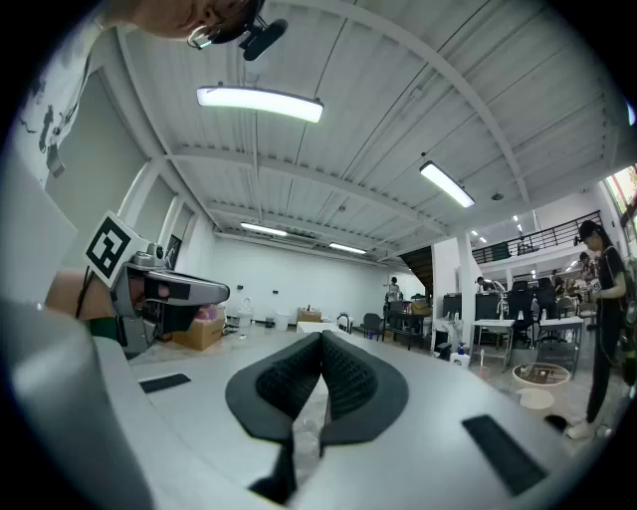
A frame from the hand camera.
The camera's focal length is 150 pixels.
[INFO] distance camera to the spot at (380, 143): 160 cm
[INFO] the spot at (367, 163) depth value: 196 cm
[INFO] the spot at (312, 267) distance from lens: 547 cm
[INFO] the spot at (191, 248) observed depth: 324 cm
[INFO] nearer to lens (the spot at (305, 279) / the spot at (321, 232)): the spot at (321, 232)
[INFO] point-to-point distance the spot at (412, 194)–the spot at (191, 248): 522 cm
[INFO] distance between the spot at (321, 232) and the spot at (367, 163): 232 cm
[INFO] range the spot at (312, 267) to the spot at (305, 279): 51 cm
